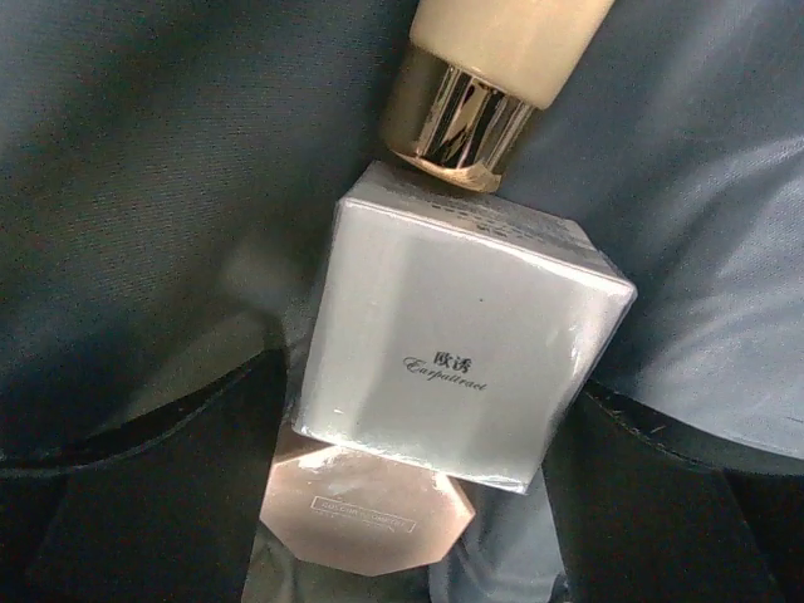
Determine whether the gripper is lined up with the cream cylinder at [486, 63] to a tolerance of 4cm. -> no
Checking: how far is the cream cylinder at [486, 63] from my camera right now? A rough figure will do. Use a full sentence. -> The z-distance from the camera to the cream cylinder at [486, 63] is 9cm.
